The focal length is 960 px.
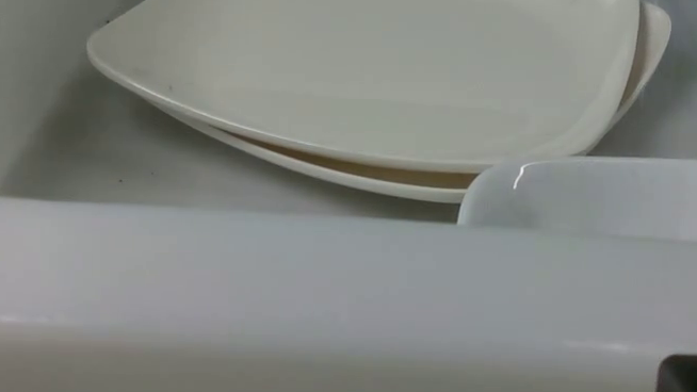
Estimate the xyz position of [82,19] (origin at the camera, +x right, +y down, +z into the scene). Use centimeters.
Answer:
(-14.3, -9.5, 52.1)

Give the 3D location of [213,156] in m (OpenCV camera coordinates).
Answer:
(-0.062, -0.018, 0.443)

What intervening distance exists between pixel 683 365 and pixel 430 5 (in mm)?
445

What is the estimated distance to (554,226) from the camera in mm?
322

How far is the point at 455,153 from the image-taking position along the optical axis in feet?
1.41

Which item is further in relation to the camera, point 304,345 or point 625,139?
point 625,139

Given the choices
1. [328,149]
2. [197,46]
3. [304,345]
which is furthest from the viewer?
[197,46]

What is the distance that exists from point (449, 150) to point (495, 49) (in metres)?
0.10

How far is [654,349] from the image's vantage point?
0.15 m

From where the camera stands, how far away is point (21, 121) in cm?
45.3

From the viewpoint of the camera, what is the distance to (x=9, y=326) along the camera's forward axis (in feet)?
0.50

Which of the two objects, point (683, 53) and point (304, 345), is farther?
point (683, 53)

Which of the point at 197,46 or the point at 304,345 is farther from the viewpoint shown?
the point at 197,46

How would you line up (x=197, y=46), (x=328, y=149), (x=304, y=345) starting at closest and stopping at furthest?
(x=304, y=345) → (x=328, y=149) → (x=197, y=46)

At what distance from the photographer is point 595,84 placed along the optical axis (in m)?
0.47

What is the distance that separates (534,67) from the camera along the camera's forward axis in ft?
1.61

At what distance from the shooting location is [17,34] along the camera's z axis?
44.9 cm

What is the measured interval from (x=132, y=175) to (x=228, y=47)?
0.10 m

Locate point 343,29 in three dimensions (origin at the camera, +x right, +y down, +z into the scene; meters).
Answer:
(-0.003, -0.090, 0.517)

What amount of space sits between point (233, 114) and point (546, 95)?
153 mm

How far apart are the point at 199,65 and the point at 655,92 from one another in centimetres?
23.6

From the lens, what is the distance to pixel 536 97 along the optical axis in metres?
0.47

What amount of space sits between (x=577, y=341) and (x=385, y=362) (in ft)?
0.10
